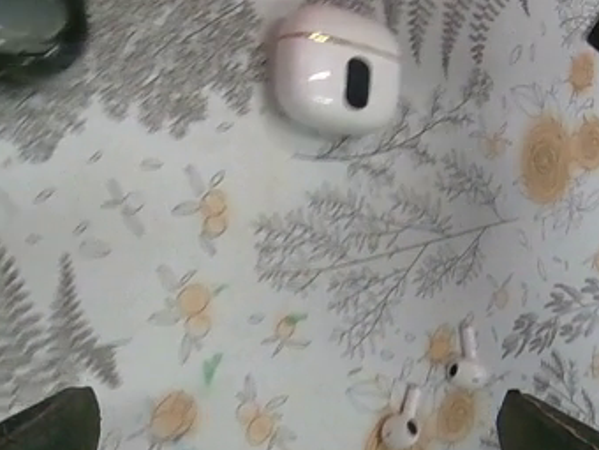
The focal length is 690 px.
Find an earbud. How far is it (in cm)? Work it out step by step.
Position in the image: (399, 431)
Endpoints: (389, 448), (418, 404)
Span in the image = √((418 − 389)² + (448 − 404)²) = 53 px
Actual span ≈ 2.5 cm
Depth = focal length × actual span ÷ span in the image = 690 × 2.5 ÷ 53 = 32.5 cm
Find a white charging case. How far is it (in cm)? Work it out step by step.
Position in the image: (337, 62)
Endpoints: (335, 7), (335, 135)
Span in the image = 135 − 7 = 128 px
Actual span ≈ 4.6 cm
Depth = focal length × actual span ÷ span in the image = 690 × 4.6 ÷ 128 = 24.8 cm
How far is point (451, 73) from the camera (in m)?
0.32
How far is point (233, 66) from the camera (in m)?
0.26
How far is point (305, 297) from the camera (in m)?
0.29
